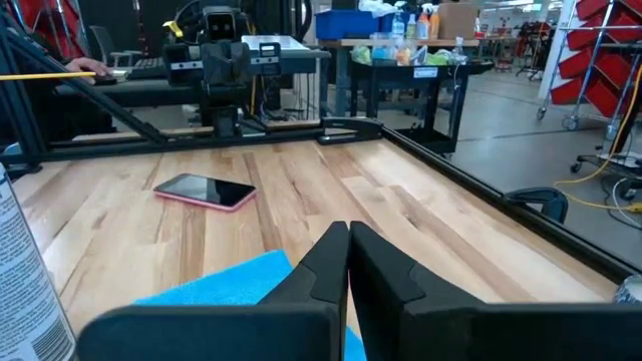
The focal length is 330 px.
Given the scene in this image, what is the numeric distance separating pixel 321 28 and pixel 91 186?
1.953 m

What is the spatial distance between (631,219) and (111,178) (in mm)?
2491

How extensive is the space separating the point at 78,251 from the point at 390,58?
6.809ft

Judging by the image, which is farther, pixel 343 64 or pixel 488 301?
pixel 343 64

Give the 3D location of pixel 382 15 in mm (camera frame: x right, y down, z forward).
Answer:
(414, -1106, 2152)

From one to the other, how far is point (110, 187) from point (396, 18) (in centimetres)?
215.2

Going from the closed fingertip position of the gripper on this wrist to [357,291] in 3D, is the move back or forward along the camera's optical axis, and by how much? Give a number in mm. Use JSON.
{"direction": "back", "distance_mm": 21}

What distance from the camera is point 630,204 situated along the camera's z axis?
1997 mm

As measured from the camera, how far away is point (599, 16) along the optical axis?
300.0 cm

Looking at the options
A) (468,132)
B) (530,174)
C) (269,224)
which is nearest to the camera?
(269,224)

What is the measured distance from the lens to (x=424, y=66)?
2082 millimetres

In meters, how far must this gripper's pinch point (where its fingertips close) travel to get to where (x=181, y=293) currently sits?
0.251

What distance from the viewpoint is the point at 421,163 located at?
2.058 ft

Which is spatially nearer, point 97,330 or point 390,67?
point 97,330

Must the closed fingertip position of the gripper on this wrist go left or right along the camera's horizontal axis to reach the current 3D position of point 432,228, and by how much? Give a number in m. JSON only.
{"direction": "right", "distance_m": 0.137}

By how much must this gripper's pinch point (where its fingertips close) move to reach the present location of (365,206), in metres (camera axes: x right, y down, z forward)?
(0.055, 0.016, 0.367)

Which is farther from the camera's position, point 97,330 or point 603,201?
point 603,201

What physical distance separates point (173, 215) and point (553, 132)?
3.823 meters

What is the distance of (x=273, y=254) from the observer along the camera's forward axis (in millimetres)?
345

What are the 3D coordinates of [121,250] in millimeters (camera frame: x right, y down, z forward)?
(-229, 78, 373)

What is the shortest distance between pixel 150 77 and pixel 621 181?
9.273 feet

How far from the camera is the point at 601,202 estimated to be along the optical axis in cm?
201.1

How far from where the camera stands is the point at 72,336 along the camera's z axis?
0.251 metres

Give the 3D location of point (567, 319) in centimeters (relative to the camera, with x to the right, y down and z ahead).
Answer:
(2.7, 1.5, 3.5)

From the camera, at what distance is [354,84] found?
89.77 inches

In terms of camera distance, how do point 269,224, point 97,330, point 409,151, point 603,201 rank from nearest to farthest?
point 97,330, point 269,224, point 409,151, point 603,201

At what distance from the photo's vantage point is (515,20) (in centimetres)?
430.7
